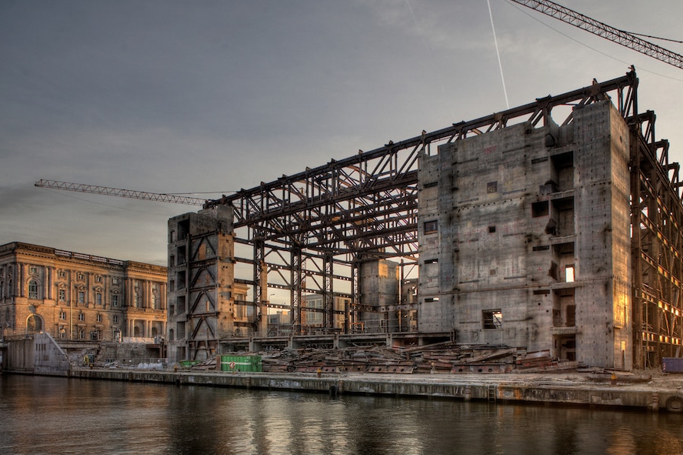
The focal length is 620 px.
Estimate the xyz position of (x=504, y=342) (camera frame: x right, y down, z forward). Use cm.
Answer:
(1121, 790, 4269)

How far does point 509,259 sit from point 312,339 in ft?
66.9

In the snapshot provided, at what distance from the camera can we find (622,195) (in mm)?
42185

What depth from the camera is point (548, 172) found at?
139 feet

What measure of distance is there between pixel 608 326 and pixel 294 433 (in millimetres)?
24415

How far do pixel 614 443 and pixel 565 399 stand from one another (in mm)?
9091

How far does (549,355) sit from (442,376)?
7.67 m

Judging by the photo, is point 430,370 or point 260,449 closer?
point 260,449

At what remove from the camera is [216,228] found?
66.0 metres

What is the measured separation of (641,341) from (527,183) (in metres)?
13.8

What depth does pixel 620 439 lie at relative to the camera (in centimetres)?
1975

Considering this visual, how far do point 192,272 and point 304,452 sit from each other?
168 feet

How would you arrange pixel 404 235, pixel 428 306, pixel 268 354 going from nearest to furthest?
pixel 428 306 → pixel 268 354 → pixel 404 235

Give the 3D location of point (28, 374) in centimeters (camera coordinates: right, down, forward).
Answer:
(-3931, 1843, 7760)

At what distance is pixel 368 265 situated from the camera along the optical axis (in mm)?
71746

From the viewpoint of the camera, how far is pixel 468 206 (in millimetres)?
46047

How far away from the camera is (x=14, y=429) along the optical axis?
2476 centimetres

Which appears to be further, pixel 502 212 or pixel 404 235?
pixel 404 235

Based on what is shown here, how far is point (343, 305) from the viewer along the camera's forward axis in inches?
3053

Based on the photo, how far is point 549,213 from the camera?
41676 mm

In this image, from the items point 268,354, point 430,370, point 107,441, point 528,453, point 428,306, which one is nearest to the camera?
point 528,453

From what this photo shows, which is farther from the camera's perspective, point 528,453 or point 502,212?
point 502,212

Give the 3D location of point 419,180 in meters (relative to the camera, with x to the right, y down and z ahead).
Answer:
(6.20, -3.73, 49.23)
